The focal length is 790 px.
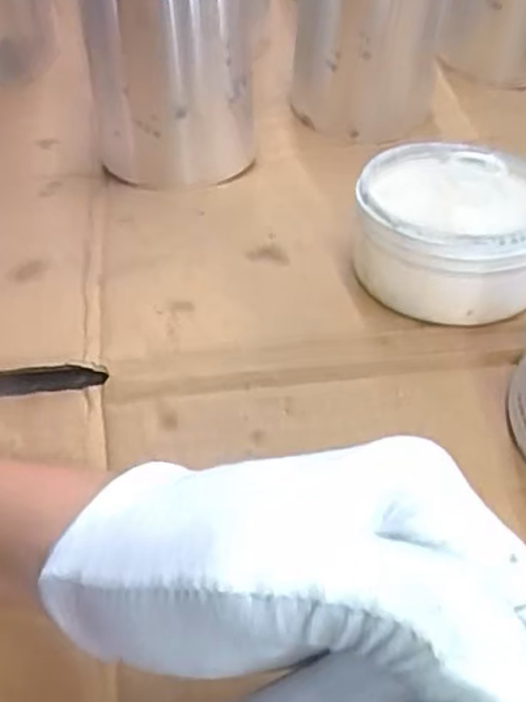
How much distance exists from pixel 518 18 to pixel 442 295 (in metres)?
0.295

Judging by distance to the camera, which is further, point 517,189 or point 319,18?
point 319,18

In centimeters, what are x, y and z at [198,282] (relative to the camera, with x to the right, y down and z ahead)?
(-2.9, -3.0, 35.0)

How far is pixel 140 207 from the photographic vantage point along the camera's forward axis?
43.3 cm

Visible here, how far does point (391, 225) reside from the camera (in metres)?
0.309

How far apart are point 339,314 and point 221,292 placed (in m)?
0.053

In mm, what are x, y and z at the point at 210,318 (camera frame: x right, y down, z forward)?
(-22, -13, 332)

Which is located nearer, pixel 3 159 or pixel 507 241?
pixel 507 241

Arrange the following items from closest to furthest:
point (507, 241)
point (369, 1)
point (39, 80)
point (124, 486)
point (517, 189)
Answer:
point (124, 486) < point (507, 241) < point (517, 189) < point (369, 1) < point (39, 80)

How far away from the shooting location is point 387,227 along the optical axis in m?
0.311

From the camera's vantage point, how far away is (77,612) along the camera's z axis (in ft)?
0.583

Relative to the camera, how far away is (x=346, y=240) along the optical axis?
386 mm

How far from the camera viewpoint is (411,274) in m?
0.315

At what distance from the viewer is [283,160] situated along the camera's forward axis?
18.98 inches

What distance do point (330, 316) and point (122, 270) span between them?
99mm

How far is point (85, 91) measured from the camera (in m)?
0.546

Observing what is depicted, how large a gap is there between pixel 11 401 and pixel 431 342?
170 mm

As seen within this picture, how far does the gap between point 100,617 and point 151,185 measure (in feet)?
1.065

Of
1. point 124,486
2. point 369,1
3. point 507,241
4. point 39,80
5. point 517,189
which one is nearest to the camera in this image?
point 124,486

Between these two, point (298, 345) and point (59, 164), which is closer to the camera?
point (298, 345)

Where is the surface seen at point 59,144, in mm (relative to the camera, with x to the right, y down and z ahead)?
(-125, -127, 494)

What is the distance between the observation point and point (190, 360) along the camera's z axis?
0.315m

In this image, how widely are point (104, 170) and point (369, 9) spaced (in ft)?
0.583
